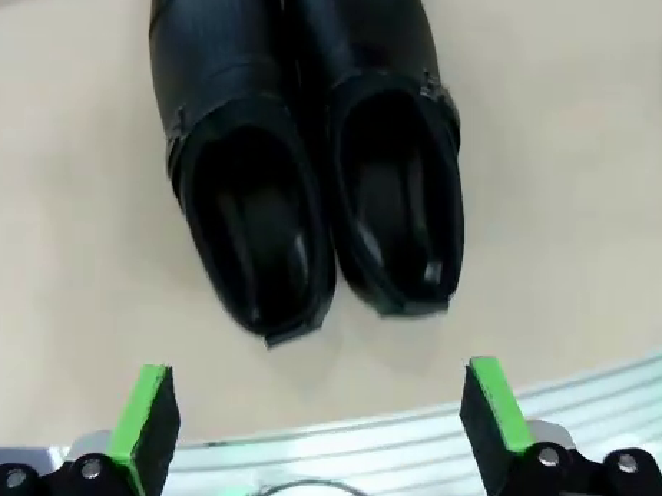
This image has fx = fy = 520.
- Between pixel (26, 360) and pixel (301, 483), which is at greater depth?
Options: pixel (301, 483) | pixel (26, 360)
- pixel (301, 483)
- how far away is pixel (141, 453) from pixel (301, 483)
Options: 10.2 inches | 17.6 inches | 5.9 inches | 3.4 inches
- 17.6 inches
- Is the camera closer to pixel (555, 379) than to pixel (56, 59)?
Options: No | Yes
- No
